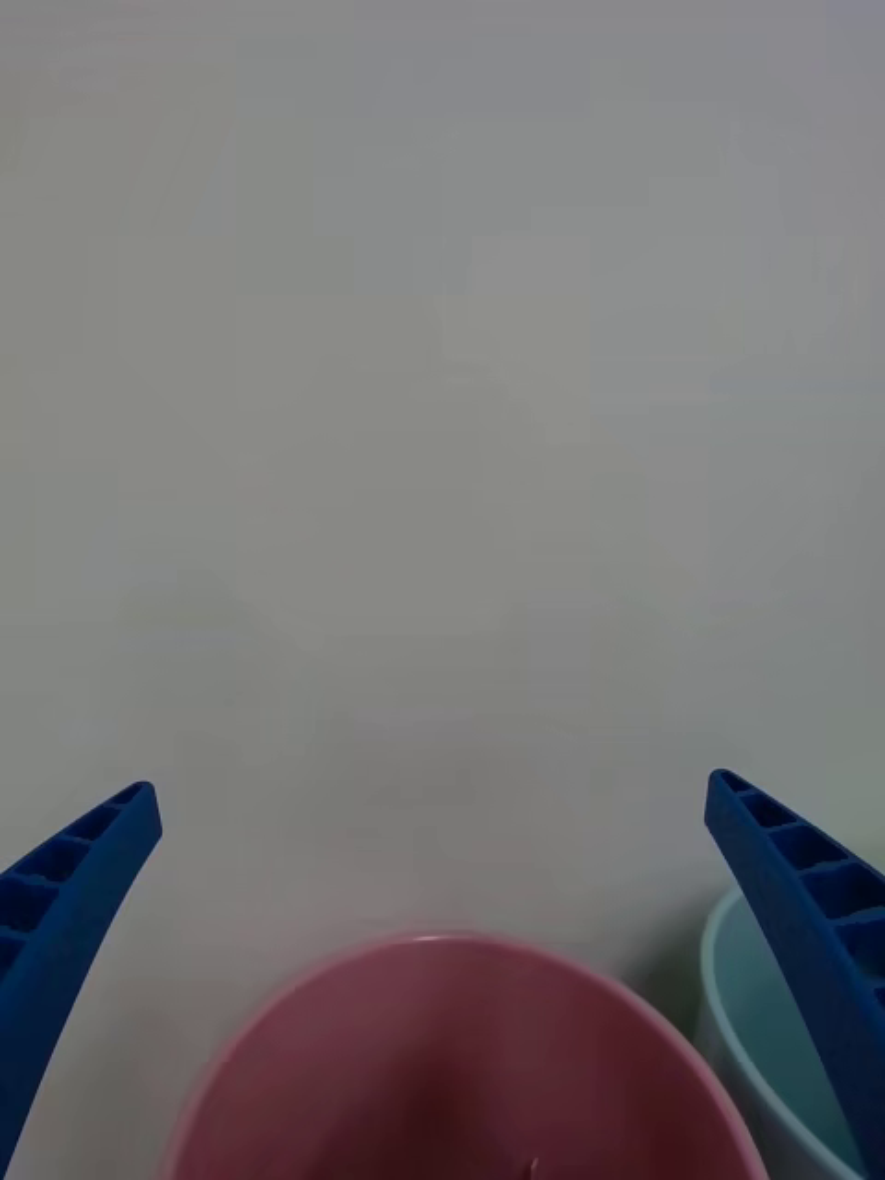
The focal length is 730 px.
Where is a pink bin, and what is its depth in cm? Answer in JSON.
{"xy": [413, 1059], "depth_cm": 27.3}
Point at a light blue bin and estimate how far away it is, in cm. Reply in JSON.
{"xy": [784, 1125], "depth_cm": 21.4}
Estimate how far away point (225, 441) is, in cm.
22.8
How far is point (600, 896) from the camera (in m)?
0.30
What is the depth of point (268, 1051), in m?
0.24
